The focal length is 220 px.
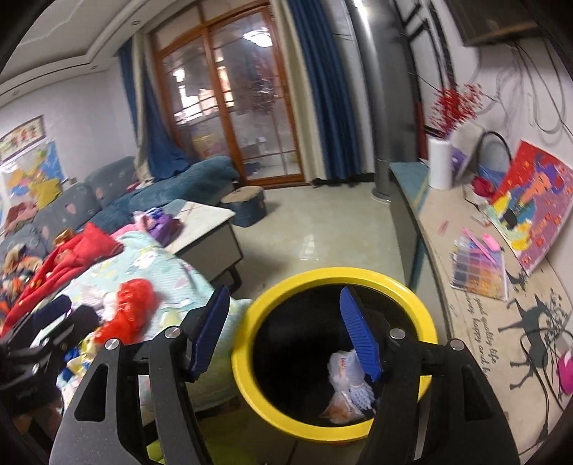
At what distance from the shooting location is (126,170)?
2.37 meters

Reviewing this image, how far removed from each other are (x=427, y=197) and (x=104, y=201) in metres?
3.14

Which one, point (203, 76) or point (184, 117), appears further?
point (184, 117)

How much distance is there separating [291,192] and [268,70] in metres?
1.36

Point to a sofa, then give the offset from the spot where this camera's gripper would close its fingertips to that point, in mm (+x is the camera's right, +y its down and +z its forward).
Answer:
(107, 193), offset (-2269, -569, 1982)

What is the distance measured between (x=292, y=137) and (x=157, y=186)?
1449 mm

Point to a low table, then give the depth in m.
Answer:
[201,215], 0.983 m

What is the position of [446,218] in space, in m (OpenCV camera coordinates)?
(0.487, -0.050, 0.530)

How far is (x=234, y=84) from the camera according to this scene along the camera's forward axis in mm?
1983

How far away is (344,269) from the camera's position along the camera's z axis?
35.1 cm

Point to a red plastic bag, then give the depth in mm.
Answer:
(133,300), 260 mm

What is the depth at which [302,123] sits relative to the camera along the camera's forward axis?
68.36 inches

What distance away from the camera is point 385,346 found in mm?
67

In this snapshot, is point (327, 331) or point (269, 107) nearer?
point (327, 331)

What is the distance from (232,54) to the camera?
1.77 m

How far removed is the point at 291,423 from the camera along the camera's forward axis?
0.17 m

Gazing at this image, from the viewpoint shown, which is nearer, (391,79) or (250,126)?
(391,79)

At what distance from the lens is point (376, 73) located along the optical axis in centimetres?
110.9

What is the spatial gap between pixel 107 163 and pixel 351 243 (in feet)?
11.07

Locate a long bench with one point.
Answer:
(477, 370)

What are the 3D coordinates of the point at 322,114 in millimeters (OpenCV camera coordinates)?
(311, -995, 1609)

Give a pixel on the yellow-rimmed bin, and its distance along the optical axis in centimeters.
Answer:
(337,274), 34.9 centimeters
